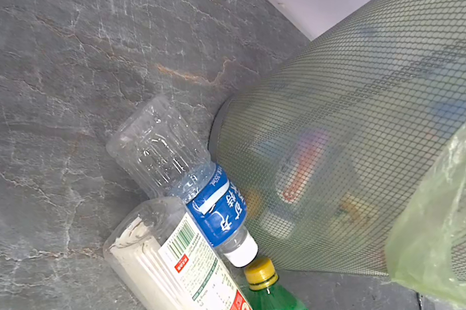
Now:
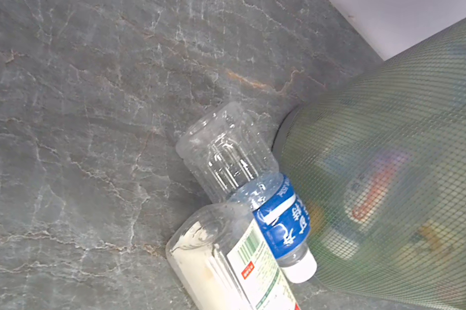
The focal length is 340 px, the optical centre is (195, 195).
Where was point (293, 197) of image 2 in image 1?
[226, 185]
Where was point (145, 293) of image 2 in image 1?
[87, 296]
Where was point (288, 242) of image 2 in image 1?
[226, 228]
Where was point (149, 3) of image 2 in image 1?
[66, 2]
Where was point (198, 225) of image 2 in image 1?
[136, 223]
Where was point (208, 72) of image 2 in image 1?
[137, 68]
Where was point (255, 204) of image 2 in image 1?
[189, 196]
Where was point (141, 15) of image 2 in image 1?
[59, 15]
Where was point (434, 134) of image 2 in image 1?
[344, 113]
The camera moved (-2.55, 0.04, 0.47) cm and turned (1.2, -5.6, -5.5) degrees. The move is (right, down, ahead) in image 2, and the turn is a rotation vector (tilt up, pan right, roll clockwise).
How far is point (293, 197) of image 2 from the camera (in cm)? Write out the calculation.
Same point in image 1: (226, 185)
Lens distortion: small
Without the rotation = (226, 185) rotated by (-1.2, 5.6, 5.5) degrees = (260, 197)
Shift in x = 260 - 293 = -33 px
Pixels from centre = 260 - 195 = 65 px
Depth = (focal length · move right - pixels from centre · move ahead) / shift = (340 · (-2.55) - 65 · 0.47) / (-33) = (-867 - 30.55) / (-33) = -897.55 / (-33) = 27.2 cm
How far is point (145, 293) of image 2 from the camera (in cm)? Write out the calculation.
Same point in image 1: (87, 296)
Lens distortion: small, but non-square pixels can throw off triangulation
Depth by eye ≈ 26.3 cm
